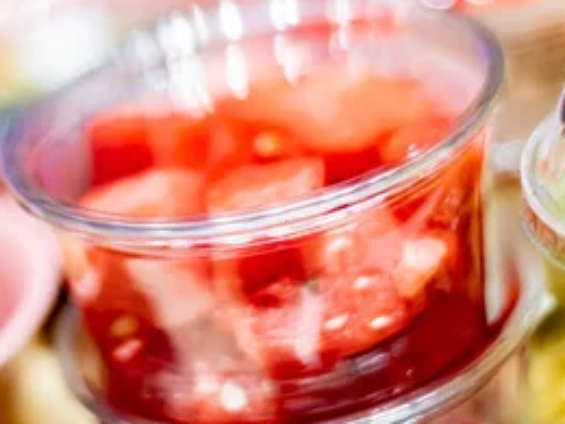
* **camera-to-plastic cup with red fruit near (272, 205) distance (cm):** 46.8
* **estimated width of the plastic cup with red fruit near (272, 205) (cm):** 9.7
